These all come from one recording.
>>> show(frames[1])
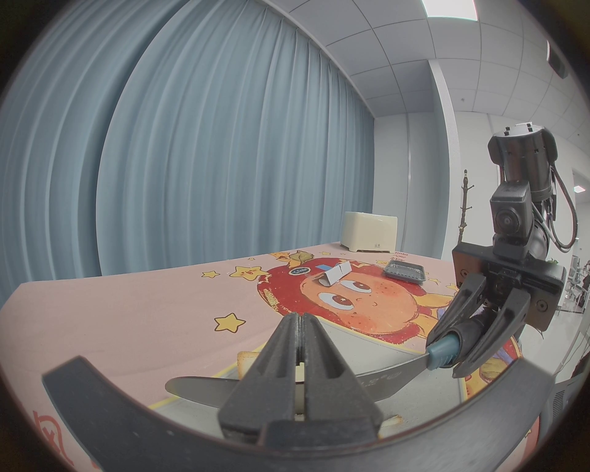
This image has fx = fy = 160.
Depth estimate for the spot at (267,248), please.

1.106 m

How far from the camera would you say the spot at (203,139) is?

0.689 m

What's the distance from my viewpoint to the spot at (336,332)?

0.171 m

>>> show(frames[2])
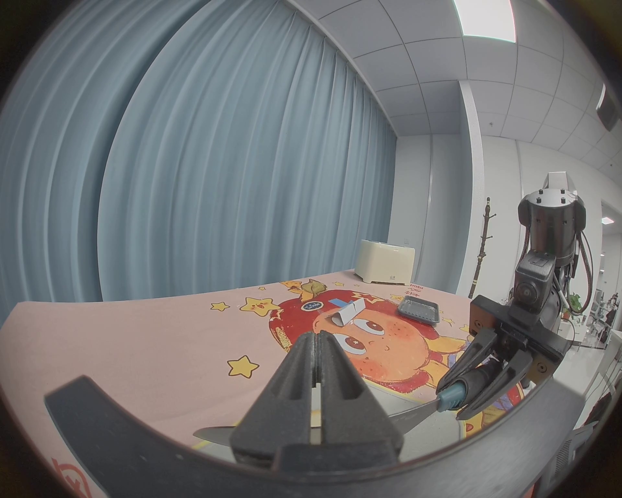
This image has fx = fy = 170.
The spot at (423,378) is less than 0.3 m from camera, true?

Yes

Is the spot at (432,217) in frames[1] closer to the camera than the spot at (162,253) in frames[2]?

No

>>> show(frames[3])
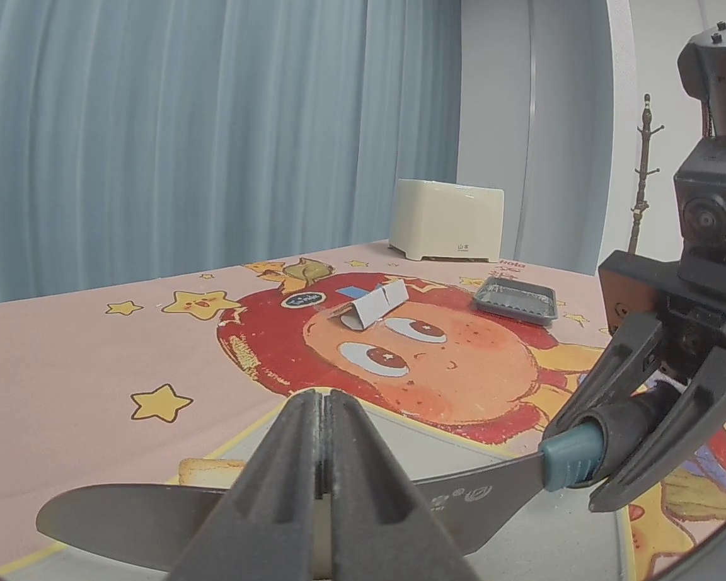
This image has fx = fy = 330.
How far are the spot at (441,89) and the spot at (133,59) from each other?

2.075 m

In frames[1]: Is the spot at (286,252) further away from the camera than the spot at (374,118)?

No

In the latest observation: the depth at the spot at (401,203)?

0.674 m

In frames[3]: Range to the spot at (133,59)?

0.562 m

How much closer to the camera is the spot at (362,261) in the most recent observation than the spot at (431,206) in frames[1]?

1.382 m

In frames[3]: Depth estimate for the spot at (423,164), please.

2.047 m

